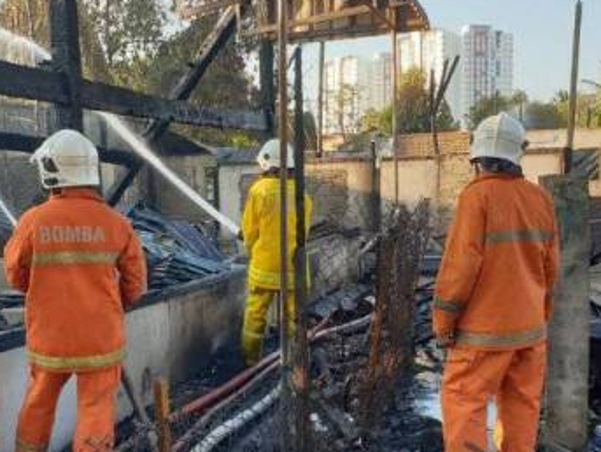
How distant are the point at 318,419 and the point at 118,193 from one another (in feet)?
9.26

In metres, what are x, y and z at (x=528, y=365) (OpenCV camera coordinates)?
(1.21, 0.75, 4.20)

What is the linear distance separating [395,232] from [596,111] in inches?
1550

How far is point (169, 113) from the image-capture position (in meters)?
6.39

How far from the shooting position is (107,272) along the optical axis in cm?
412

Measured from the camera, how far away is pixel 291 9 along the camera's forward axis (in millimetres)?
9844

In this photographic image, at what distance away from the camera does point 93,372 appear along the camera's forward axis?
158 inches

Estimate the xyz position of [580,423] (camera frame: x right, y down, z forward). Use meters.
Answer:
(1.79, 1.26, 5.02)

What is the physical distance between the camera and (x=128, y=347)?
5.53 m

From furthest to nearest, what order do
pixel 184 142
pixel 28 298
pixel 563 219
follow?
1. pixel 184 142
2. pixel 563 219
3. pixel 28 298

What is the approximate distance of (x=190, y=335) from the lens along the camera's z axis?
6.71m

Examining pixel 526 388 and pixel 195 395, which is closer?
pixel 526 388

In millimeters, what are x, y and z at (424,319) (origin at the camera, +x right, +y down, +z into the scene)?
(1470, 1119, 9271)

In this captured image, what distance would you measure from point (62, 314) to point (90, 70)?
18.0 meters

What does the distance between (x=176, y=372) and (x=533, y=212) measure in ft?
11.3

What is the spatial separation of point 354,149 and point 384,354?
60.1ft

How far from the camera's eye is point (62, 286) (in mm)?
3966

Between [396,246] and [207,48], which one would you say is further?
[207,48]

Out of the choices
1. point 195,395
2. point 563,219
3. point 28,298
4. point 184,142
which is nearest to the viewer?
point 28,298

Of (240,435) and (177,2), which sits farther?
(177,2)

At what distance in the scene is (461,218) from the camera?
13.5 ft

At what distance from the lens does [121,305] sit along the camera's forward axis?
14.4 ft

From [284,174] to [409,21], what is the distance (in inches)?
273
